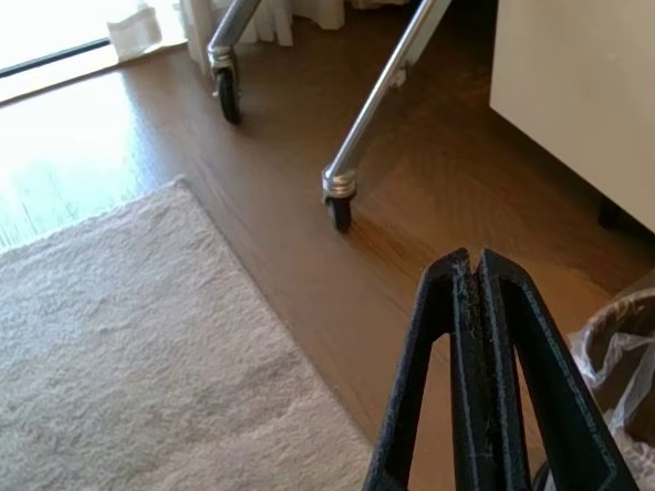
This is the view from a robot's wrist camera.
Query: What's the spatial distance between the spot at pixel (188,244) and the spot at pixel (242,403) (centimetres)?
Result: 32.4
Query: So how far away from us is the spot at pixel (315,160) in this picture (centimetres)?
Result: 130.7
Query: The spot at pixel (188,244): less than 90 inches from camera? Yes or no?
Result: Yes.
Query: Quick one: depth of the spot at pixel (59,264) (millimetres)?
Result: 1163
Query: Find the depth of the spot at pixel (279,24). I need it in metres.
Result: 1.571
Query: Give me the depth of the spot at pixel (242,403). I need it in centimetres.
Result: 94.2
